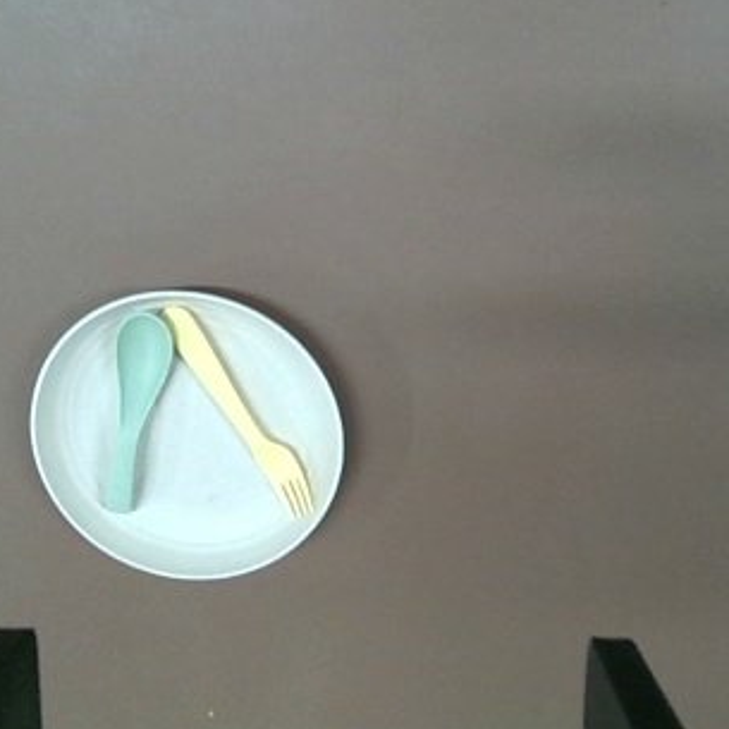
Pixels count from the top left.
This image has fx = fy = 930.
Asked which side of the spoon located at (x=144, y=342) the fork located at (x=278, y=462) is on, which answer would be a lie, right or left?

left

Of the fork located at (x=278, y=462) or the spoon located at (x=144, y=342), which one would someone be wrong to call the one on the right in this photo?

the spoon

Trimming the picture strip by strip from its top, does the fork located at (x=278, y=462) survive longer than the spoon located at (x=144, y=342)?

yes

